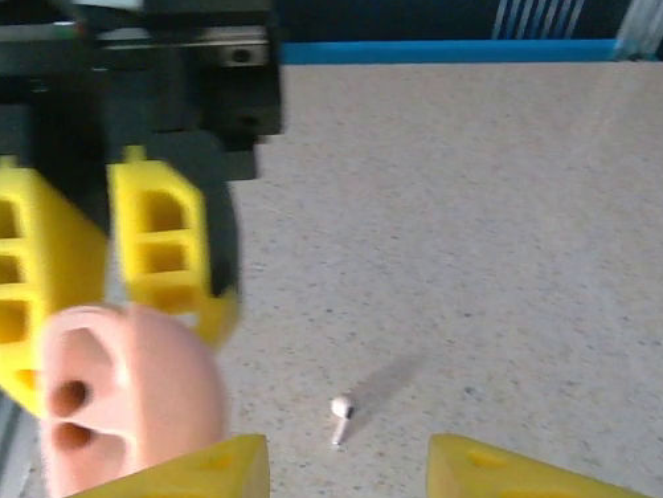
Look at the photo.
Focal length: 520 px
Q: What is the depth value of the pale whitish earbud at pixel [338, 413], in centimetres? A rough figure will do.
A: 33
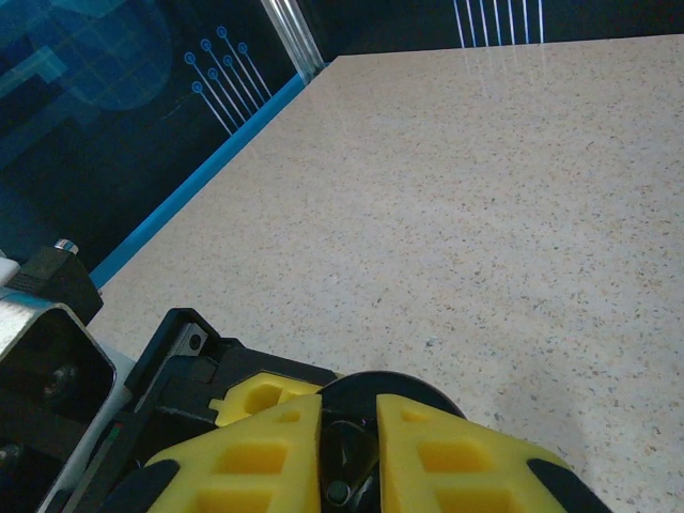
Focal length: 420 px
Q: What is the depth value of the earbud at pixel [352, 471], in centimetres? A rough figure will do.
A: 10
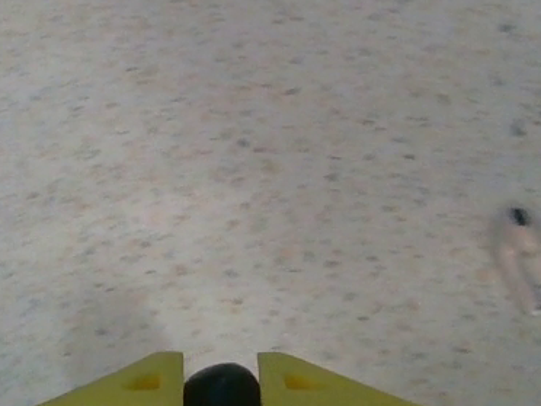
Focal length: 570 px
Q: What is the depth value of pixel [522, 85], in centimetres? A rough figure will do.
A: 19
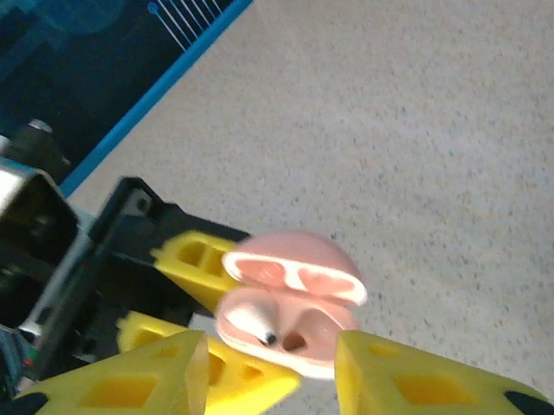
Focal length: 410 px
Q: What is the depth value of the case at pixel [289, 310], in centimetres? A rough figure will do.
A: 13
